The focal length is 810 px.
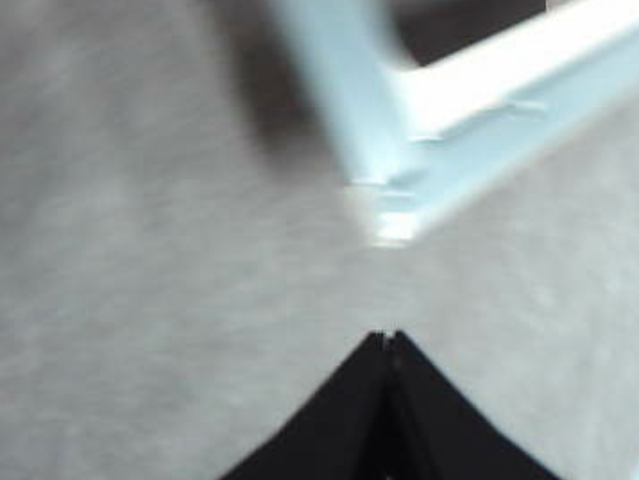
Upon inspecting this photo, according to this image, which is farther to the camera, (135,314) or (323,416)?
(135,314)

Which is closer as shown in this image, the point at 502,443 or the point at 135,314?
the point at 502,443

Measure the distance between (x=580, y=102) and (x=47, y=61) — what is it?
7.18 inches

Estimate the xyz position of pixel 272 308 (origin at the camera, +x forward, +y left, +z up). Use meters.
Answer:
(0.252, 0.014, -0.021)

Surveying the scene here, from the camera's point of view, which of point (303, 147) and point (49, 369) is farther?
point (303, 147)

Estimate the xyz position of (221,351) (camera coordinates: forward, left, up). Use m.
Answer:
(0.239, 0.028, -0.032)

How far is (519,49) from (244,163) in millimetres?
104

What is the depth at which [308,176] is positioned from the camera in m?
0.265

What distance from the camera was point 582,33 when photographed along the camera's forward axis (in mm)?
301

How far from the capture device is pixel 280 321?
25.4cm

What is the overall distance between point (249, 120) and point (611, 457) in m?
0.244

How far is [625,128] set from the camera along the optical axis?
40.6 cm

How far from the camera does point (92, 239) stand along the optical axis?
216 mm

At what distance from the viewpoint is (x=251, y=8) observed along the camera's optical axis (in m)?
0.254

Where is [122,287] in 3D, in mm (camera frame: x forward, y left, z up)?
(221, 52, -12)

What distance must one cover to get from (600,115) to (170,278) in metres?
0.251

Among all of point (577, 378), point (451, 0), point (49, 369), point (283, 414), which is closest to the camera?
point (49, 369)

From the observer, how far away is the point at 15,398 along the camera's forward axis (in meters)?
0.202

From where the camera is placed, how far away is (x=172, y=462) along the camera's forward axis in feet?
0.746

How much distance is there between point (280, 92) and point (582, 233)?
0.182 meters

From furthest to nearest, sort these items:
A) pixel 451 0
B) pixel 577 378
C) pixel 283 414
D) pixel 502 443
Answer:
pixel 577 378, pixel 451 0, pixel 283 414, pixel 502 443

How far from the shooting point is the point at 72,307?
0.695ft
